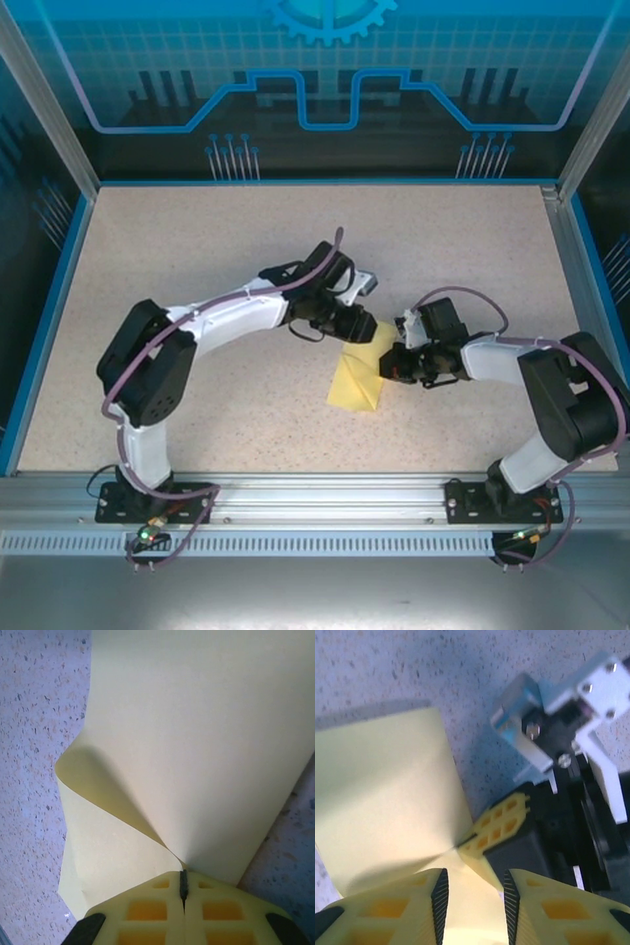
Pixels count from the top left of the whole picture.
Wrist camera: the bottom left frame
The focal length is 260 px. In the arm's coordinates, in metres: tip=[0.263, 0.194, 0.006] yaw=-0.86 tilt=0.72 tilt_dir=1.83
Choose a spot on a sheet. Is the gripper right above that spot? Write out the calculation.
Sheet: pixel (220, 728)
Going straight down, the gripper lands at: (188, 883)
Error right in the picture ≈ 0.013 m
Error up in the picture ≈ 0.055 m
Picture right, in the arm's axes = (cos(yaw), sin(yaw)) = (cos(-0.86), sin(-0.86)) = (0.652, -0.758)
Picture up, in the arm's axes = (-sin(yaw), cos(yaw)) = (0.758, 0.652)
Move = error right × picture right + error up × picture up = 0.013 × (0.652, -0.758) + 0.055 × (0.758, 0.652) = (0.050, 0.026) m
Goal = tip + move = (0.263, 0.194) + (0.050, 0.026) = (0.313, 0.220) m
Length of the move = √(0.050² + 0.026²) = 0.056 m
Lined up (within 0.02 m)? 0.056 ≥ 0.02, so no
